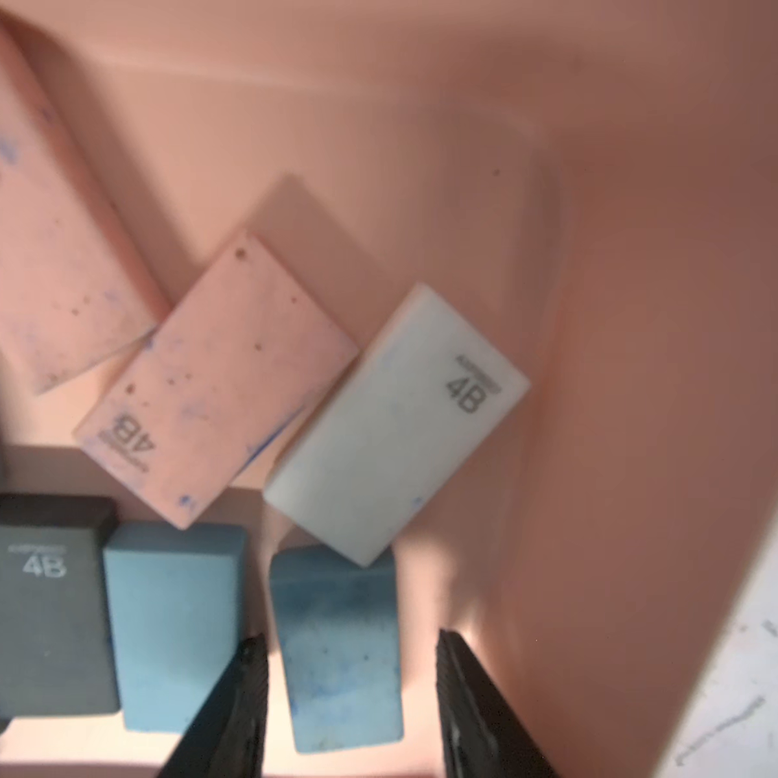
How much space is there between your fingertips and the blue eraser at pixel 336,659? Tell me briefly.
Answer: It measures 0.004 m.
